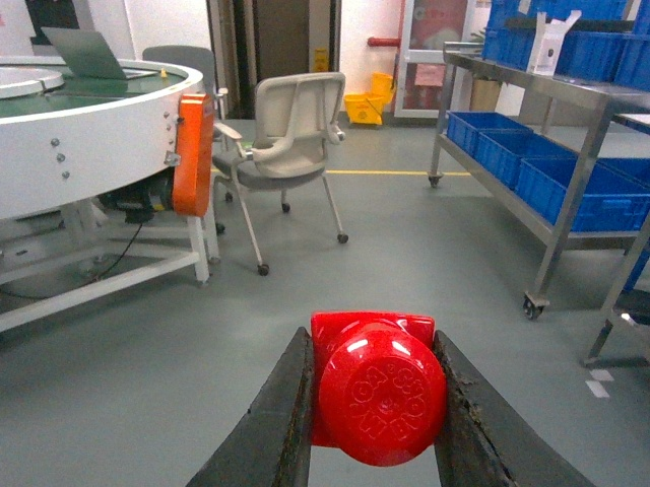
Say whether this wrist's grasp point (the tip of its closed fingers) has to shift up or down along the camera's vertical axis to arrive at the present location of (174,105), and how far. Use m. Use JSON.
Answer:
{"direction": "up", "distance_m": 0.542}

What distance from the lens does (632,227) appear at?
156.1 cm

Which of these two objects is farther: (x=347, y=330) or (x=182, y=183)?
(x=182, y=183)

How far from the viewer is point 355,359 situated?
0.078 meters

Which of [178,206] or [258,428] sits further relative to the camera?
[178,206]

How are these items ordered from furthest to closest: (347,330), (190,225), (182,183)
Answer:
1. (190,225)
2. (182,183)
3. (347,330)

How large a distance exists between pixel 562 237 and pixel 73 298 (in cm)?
180.9

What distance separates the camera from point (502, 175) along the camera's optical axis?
6.516 feet

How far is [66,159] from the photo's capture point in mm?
1106

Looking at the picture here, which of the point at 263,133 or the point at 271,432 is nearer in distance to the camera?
the point at 271,432

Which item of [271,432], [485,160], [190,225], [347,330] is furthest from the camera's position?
[485,160]

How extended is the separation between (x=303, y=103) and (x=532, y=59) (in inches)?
41.00

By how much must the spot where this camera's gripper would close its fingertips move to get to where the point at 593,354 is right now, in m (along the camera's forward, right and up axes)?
(1.356, 0.944, -0.337)

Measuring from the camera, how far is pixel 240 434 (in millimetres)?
66

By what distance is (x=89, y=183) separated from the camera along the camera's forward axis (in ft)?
3.849

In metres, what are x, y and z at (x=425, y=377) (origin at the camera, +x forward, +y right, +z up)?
(0.079, 0.019, -0.024)

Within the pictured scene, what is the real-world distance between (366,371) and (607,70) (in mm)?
2040

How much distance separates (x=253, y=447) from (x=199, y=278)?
1.855 meters

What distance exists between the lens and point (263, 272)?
75.74 inches

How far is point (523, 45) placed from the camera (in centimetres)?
193.9

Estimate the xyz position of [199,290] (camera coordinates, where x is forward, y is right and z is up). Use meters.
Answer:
(1.811, -0.574, -0.161)

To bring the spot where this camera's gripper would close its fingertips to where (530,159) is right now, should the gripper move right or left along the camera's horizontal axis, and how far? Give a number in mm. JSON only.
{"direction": "right", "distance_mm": 910}

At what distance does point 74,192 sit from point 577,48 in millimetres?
1997

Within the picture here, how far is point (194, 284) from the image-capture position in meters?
1.849

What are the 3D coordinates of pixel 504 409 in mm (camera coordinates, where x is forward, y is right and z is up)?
(71, 31, -27)

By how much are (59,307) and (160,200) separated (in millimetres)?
531

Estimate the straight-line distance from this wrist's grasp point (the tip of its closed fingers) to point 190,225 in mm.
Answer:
1702
